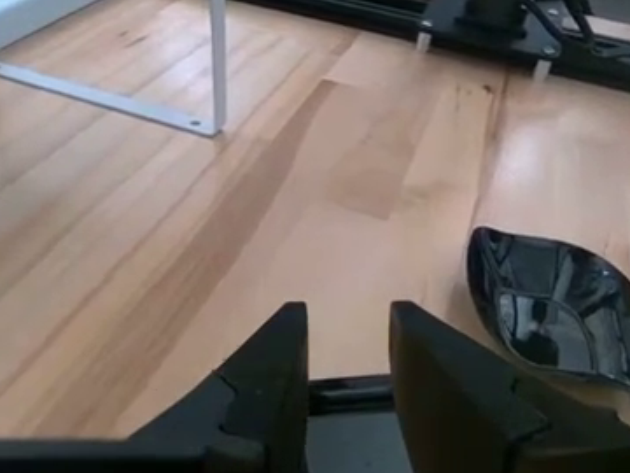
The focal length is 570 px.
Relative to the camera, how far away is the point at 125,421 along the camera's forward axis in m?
0.221

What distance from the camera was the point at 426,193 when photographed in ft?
1.173

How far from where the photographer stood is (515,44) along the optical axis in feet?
1.636

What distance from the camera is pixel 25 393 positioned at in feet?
0.740

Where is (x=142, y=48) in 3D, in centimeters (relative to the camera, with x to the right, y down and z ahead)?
(-14.6, -15.9, 47.4)

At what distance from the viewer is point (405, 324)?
0.304 ft

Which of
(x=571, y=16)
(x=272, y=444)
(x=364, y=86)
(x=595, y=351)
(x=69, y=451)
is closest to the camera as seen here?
(x=69, y=451)

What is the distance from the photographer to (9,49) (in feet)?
1.480

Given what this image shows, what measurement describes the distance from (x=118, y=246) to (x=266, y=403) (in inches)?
9.80

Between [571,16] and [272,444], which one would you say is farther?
[571,16]

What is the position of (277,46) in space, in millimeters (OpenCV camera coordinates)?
(-34, -168, 501)

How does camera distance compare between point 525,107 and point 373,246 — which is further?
point 525,107

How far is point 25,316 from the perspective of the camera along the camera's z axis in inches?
10.01

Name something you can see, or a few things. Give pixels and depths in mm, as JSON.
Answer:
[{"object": "dark flat plate", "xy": [347, 437], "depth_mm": 220}]

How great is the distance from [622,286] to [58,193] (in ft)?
0.991

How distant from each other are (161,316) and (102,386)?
0.140 ft

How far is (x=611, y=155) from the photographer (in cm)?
41.8

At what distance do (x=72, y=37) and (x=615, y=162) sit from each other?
1.460 ft
